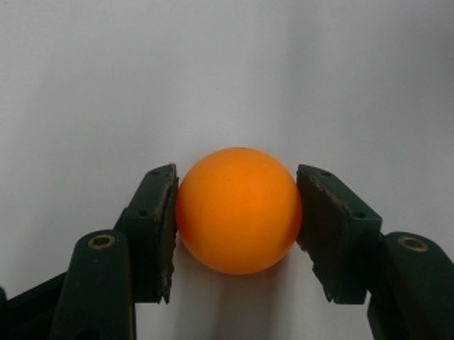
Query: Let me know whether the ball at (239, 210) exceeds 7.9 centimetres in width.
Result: No.
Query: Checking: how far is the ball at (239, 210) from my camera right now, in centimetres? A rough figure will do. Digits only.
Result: 7
